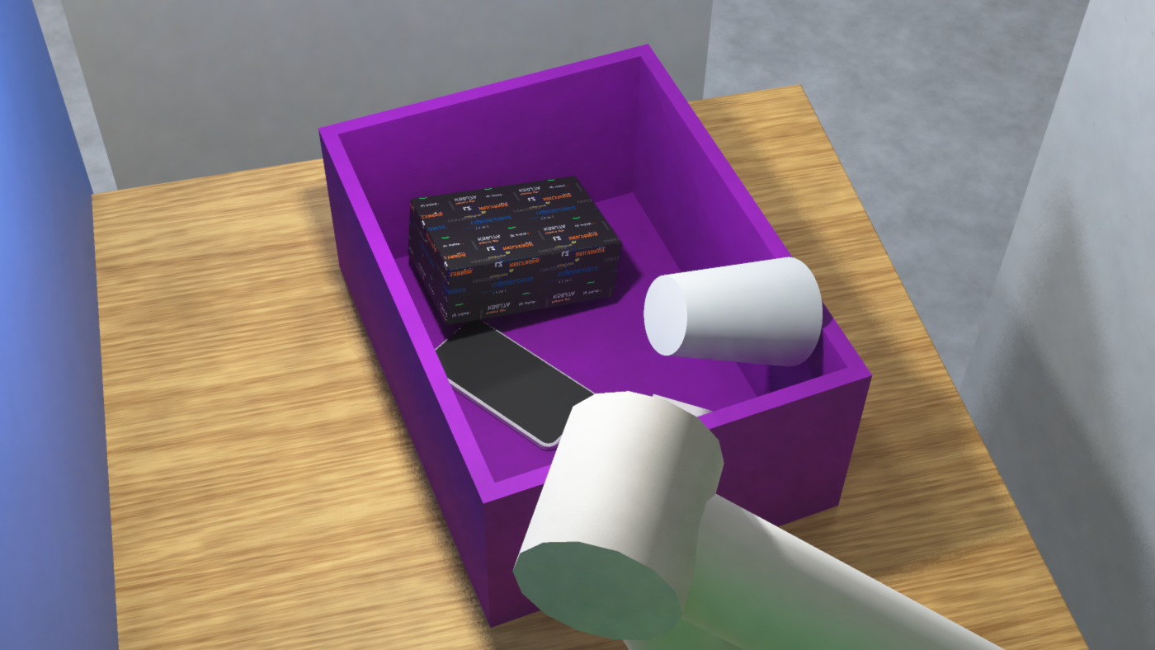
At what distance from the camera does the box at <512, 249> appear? Depth: 4.3 ft.
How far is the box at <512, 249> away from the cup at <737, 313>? They're about 0.9 ft apart.
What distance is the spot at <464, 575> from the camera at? Roughly 3.9 ft from the viewpoint.
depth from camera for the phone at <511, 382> The depth is 4.3 ft.
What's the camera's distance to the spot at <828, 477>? 3.9 ft, roughly.
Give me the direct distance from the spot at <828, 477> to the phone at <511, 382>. Roughly 0.9 ft in a straight line.
